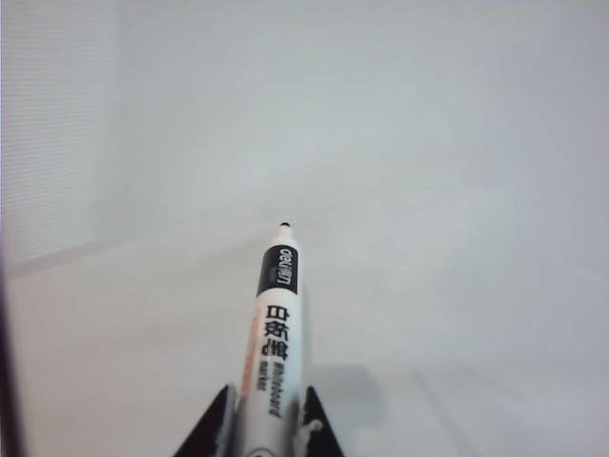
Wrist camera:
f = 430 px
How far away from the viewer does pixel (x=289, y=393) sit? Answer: about 10.0 centimeters
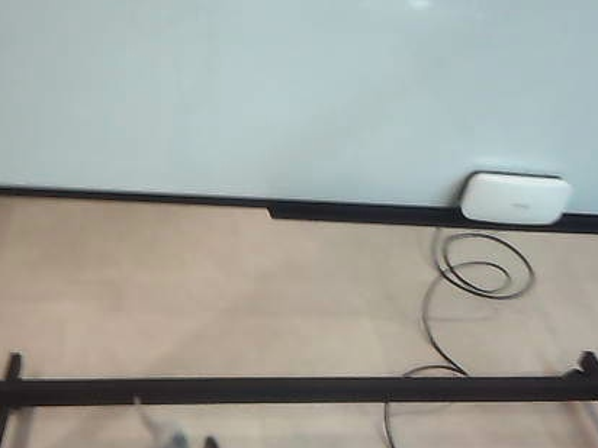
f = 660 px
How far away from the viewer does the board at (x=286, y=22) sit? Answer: about 67.1 centimeters
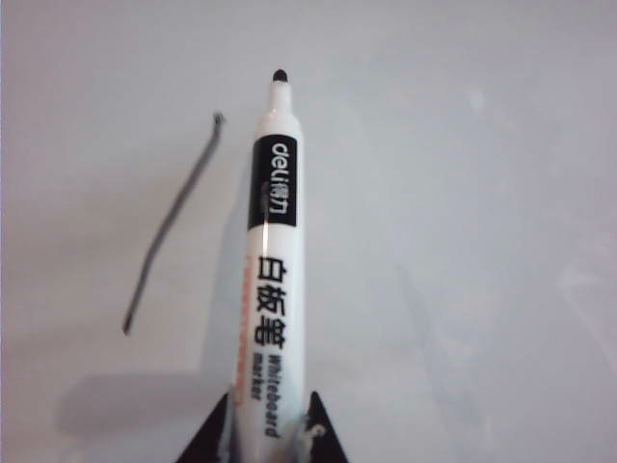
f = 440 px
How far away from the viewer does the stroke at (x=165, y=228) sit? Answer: about 20.9 centimeters
